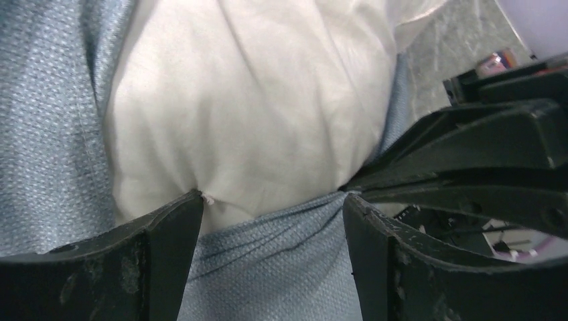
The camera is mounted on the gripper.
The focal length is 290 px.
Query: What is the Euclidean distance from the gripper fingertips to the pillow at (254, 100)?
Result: approximately 2.0 in
